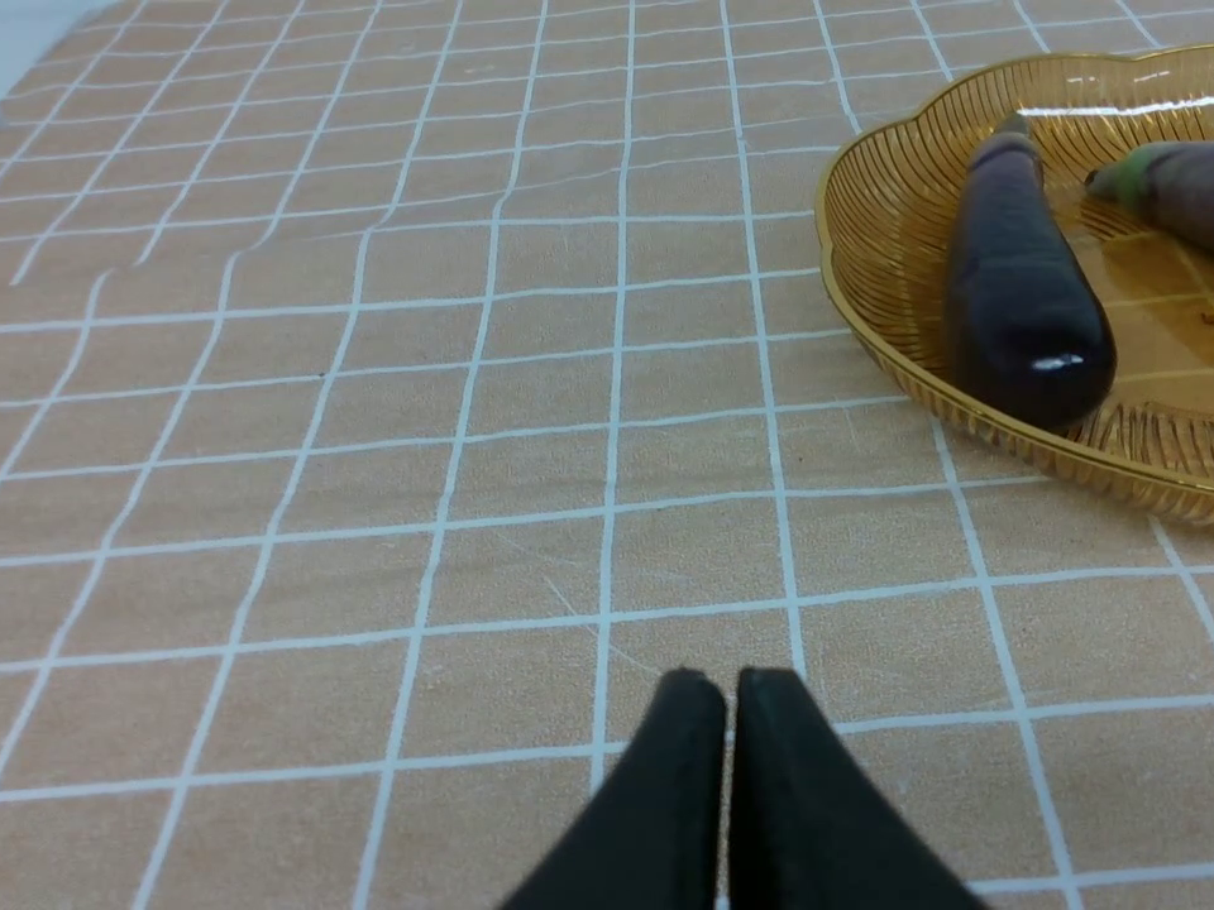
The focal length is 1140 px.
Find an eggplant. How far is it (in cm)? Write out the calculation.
Position in the image: (1031, 349)
Edges: (944, 312), (1075, 258)
Size in pixels = sqrt((1075 - 944)^2 + (312 - 258)^2) = 142 px
True size: about 3.8 cm
Distance from the camera = focal length * true size / size in pixels = 1140 * 3.8 / 142 = 30.5 cm
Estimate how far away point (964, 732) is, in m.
0.252
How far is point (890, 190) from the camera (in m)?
0.383
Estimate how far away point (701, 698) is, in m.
0.106
